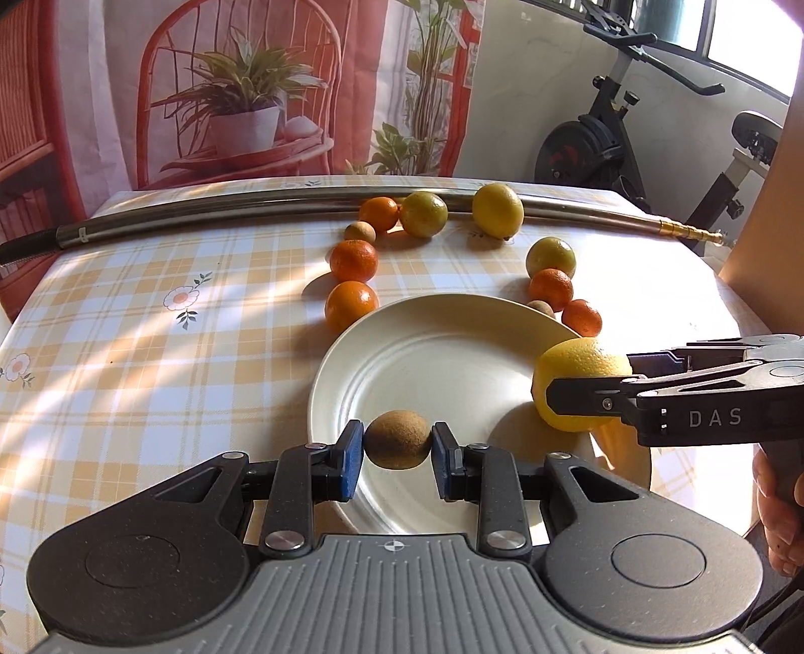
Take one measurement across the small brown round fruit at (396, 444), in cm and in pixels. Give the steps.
True size ~ 2.3 cm
Edges: (396, 410), (396, 469)
Apparent size = 469 - 410 = 59 px
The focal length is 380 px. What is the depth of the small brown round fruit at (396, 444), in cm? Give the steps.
Depth = focal length * true size / apparent size = 380 * 2.3 / 59 = 14.8 cm
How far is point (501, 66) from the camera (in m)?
1.146
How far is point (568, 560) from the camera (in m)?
0.052
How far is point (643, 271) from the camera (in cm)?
38.8
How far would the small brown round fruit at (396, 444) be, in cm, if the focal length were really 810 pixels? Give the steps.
Depth = focal length * true size / apparent size = 810 * 2.3 / 59 = 31.6 cm
